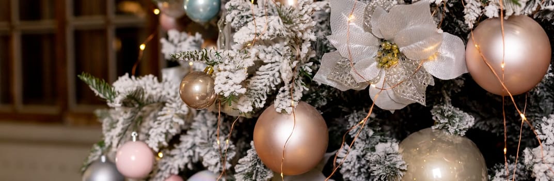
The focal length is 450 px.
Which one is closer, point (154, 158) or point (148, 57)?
point (154, 158)

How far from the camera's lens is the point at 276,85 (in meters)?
0.51

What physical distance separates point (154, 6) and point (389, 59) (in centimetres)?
78

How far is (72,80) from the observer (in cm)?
129

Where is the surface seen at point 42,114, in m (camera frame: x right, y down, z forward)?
(-0.69, 0.07, 1.32)

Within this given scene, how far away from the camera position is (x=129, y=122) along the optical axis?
628 millimetres

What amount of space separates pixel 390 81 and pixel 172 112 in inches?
11.4

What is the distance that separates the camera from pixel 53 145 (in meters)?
1.27

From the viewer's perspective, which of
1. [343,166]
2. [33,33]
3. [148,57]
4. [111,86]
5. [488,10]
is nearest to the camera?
[488,10]

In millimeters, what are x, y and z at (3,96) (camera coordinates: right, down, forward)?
(-882, 21, 1457)

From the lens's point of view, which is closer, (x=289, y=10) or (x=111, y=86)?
(x=289, y=10)

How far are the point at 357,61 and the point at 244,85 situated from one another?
13 centimetres

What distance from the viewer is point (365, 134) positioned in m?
0.54

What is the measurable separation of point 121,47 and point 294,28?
2.98ft

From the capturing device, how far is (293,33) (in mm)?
469

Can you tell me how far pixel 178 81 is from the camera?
0.68 m

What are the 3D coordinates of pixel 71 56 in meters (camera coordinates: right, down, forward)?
(-0.58, -0.10, 1.28)

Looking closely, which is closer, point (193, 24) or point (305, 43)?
point (305, 43)

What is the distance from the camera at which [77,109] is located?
129cm

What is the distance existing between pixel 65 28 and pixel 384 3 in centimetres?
108

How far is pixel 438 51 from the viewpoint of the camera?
0.45 metres

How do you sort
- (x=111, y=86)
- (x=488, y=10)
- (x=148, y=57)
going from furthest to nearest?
(x=148, y=57)
(x=111, y=86)
(x=488, y=10)

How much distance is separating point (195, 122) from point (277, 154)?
198 mm
